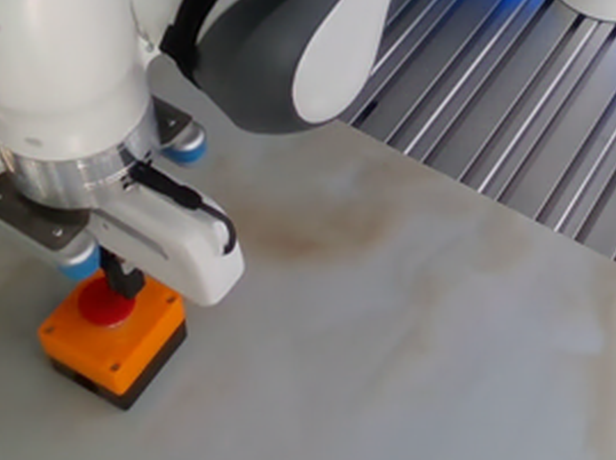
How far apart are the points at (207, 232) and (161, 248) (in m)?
0.035
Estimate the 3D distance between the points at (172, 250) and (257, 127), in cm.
11.1
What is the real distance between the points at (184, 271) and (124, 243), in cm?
5.1
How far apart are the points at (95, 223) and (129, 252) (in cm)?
2.8
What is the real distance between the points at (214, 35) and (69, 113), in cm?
8.7
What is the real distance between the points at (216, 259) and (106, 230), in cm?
7.7
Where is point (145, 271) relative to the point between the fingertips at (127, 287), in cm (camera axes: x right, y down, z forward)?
4.3, -2.3, -10.0
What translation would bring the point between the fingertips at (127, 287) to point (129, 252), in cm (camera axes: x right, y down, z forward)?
3.5, -3.5, -10.7
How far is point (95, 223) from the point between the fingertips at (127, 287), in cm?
12.3
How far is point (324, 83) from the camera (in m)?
0.521
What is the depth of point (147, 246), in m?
0.624
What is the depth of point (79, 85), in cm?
51.3
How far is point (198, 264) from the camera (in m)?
0.604
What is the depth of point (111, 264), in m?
0.705
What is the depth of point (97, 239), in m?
0.656
